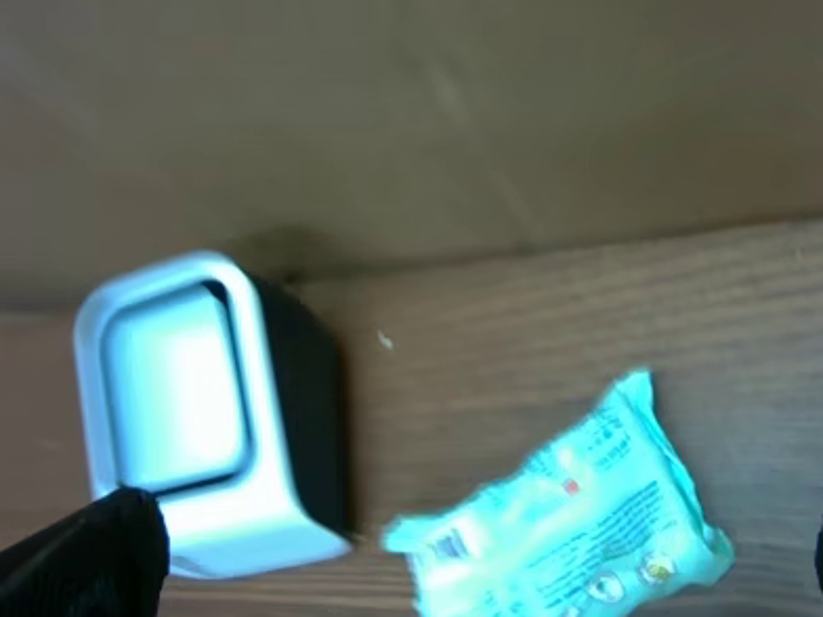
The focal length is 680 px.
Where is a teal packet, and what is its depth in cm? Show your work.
Pixel: (578, 540)
Edges: (417, 598), (684, 471)
Span in the image = √((684 − 417)² + (598 − 471)²) = 296 px
Real span ≈ 11.5 cm
Depth = focal length × real span ÷ span in the image = 680 × 11.5 ÷ 296 = 26.4 cm
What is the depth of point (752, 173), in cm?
26.3
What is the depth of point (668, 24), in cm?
20.0
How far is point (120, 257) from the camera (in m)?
0.376
